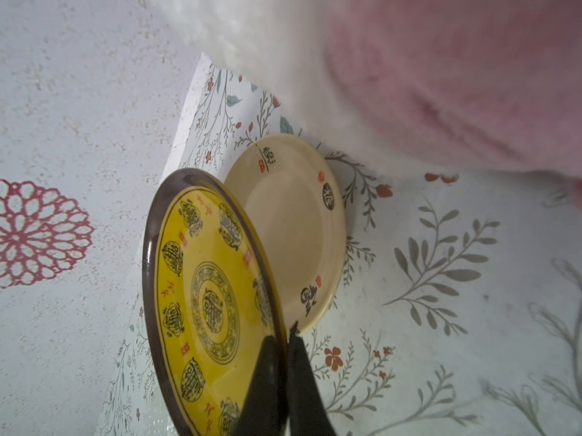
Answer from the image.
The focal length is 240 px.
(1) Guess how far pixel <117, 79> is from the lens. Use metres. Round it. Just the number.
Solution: 0.31
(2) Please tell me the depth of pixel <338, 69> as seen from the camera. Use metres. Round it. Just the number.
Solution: 0.06
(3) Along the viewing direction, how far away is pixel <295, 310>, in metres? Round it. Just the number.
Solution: 0.18
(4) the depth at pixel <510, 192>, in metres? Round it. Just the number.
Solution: 0.11
